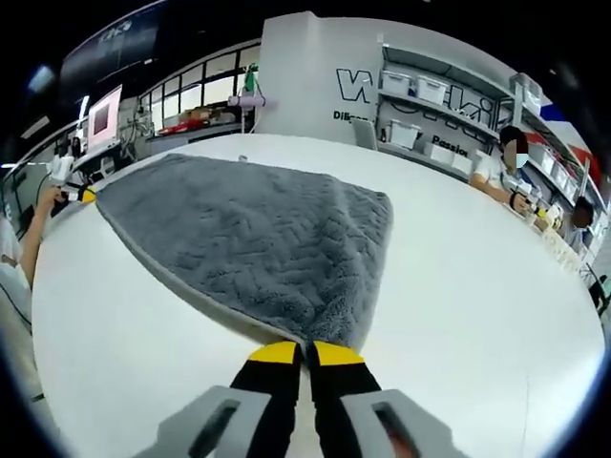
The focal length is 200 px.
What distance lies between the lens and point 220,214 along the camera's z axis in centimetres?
23.4

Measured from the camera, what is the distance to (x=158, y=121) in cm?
361.2

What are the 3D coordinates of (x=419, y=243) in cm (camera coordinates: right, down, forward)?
(14.7, -0.4, 23.2)

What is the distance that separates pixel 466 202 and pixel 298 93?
261.6 cm

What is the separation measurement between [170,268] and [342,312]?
16.0cm

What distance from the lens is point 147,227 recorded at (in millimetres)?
209

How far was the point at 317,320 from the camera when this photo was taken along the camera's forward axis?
12.9 cm

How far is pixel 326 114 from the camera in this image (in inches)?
86.69

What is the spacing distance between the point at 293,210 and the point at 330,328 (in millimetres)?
166

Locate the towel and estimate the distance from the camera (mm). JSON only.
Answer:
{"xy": [258, 229], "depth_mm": 213}

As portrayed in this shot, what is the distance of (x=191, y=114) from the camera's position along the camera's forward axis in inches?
70.04

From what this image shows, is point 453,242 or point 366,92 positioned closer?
point 453,242

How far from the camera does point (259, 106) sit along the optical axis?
6.661ft

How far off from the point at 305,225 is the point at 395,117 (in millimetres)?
2508

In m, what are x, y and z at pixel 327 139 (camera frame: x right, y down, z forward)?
(0.289, -1.414, 2.375)

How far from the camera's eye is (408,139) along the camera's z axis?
1.650 meters

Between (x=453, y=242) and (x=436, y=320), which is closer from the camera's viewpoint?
(x=436, y=320)

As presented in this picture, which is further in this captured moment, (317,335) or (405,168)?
(405,168)
